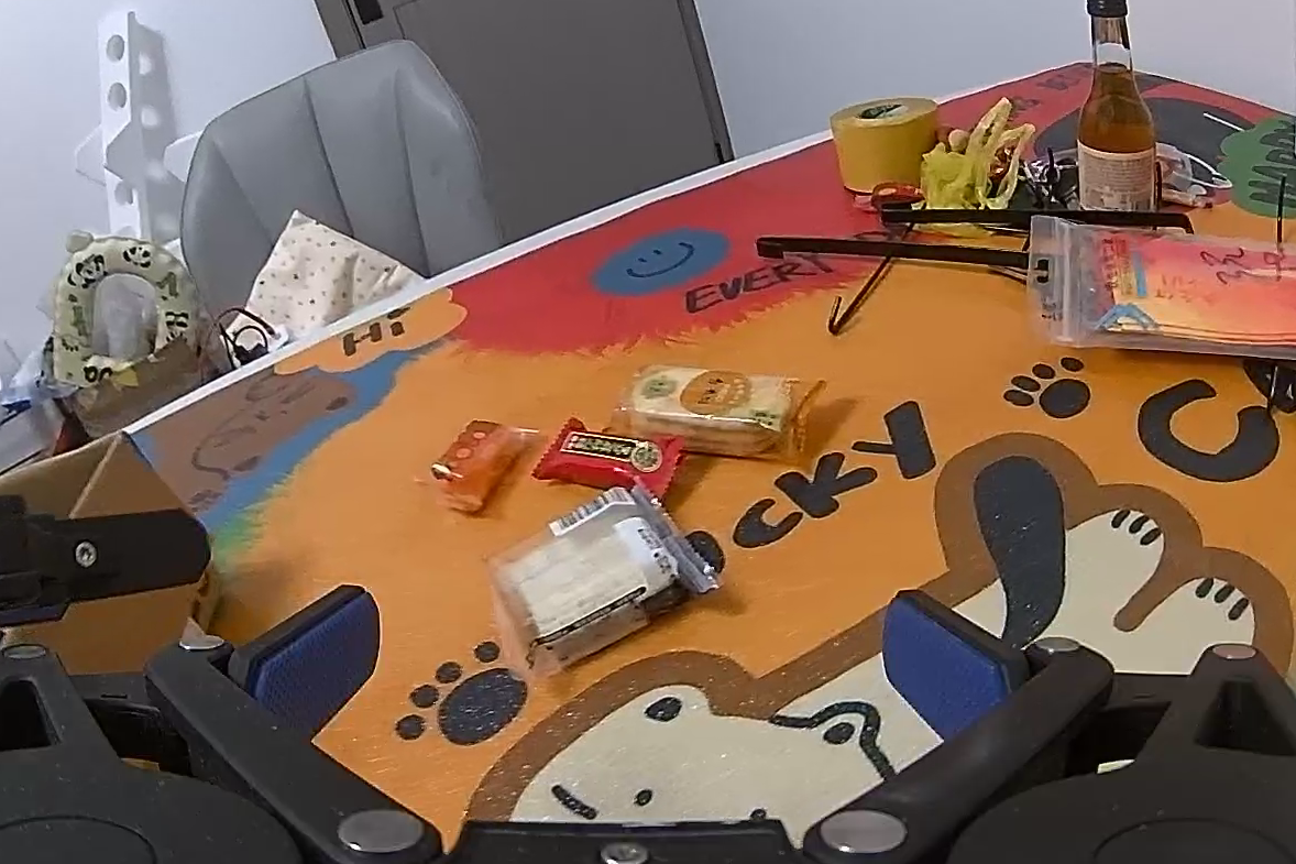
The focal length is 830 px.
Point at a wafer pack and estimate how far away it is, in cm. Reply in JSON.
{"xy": [595, 578], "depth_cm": 29.5}
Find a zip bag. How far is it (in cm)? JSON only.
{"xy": [1227, 294], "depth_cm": 31.9}
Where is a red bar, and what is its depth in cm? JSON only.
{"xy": [610, 452], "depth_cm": 36.9}
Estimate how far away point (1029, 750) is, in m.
0.067
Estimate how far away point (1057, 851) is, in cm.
5.0
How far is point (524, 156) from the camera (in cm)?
205.4
